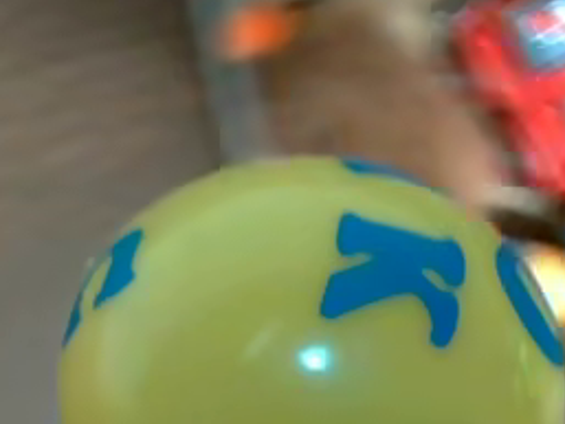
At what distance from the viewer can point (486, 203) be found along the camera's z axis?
330 mm

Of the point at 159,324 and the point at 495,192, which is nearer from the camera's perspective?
the point at 159,324

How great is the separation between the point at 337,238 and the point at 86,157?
28.8 centimetres

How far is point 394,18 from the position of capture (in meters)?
0.325

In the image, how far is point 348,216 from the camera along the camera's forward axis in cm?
6.2

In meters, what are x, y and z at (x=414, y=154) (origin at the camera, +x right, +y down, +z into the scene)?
(0.061, -0.026, 0.327)

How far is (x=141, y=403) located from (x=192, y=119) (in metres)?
0.285

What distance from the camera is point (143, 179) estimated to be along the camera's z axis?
0.334 m

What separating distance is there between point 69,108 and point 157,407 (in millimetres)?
295

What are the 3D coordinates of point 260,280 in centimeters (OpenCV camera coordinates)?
(-0.2, 0.6, 6.0)

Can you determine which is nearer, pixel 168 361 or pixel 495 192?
pixel 168 361

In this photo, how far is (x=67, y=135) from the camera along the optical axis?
332 mm

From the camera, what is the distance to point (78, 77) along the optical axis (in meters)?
0.335

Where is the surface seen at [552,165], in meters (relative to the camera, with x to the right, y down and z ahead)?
(0.114, -0.019, 0.299)

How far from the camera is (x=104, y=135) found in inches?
13.13

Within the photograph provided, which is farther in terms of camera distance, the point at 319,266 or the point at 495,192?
the point at 495,192

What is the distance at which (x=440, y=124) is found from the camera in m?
0.330

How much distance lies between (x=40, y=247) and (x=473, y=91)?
21.1 centimetres

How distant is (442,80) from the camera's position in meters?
0.332

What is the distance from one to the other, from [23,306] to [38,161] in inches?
2.62

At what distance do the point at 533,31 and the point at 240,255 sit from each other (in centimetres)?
26.5
